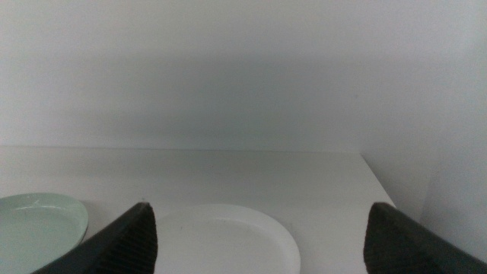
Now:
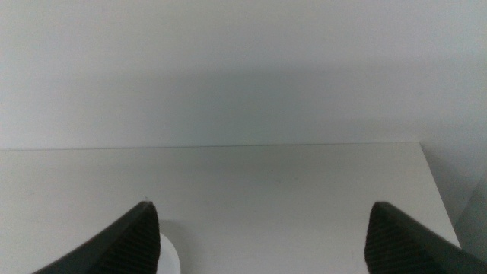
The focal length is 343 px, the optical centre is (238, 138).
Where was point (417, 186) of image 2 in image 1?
[359, 180]
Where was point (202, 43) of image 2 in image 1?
[154, 25]
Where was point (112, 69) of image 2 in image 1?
[62, 48]
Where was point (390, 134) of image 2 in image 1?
[333, 141]
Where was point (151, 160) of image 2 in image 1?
[84, 155]
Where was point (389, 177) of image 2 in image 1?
[332, 174]
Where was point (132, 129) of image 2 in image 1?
[71, 122]
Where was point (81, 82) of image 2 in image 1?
[27, 60]
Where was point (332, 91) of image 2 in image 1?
[275, 87]
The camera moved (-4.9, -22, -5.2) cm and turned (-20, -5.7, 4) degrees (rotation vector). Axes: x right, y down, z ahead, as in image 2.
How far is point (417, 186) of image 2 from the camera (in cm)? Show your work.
In image 1: (359, 180)
Lens distortion: small
With the camera's turn undone = (359, 180) rotated by (20, 5.7, -4) degrees = (401, 47)
Parallax in y = 47 - 186 = -139 px
Pixels from centre = 47 - 138 = -91 px
Depth = (focal length × move down - pixels from centre × move ahead) / parallax = (343 × (-22) - (-91) × (-5.2)) / (-139) = (-7546 - 473.2) / (-139) = -8019.2 / (-139) = 57.7 cm
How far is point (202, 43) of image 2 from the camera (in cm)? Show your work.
In image 1: (154, 25)
Lens distortion: small
With the camera's turn undone = (154, 25) rotated by (20, 5.7, -4) degrees = (163, -121)
Parallax in y = -121 - 43 = -164 px
Pixels from centre = -121 - 138 = -259 px
Depth = (focal length × move down - pixels from centre × move ahead) / parallax = (343 × (-22) - (-259) × (-5.2)) / (-164) = (-7546 - 1346.8) / (-164) = -8892.8 / (-164) = 54.2 cm
